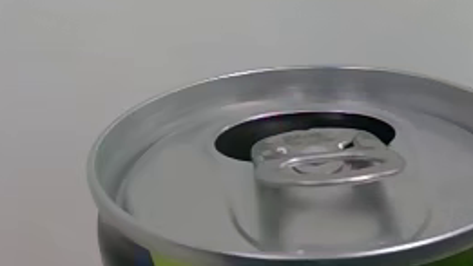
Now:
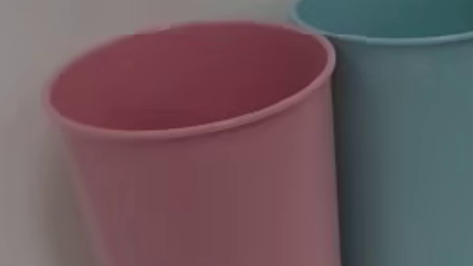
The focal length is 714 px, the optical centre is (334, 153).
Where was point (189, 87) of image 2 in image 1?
out of view
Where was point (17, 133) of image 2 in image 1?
out of view
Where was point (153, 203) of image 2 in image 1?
out of view
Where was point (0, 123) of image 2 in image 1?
out of view
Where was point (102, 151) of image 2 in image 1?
out of view
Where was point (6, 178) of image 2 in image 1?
out of view
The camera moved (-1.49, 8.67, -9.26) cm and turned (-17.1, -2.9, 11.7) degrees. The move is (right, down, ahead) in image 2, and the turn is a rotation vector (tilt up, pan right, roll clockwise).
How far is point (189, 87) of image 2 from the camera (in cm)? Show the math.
In image 1: out of view, so can't triangulate
Depth by eye ≈ 49.2 cm
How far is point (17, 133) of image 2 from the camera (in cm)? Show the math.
In image 1: out of view, so can't triangulate
Depth by eye ≈ 46.2 cm
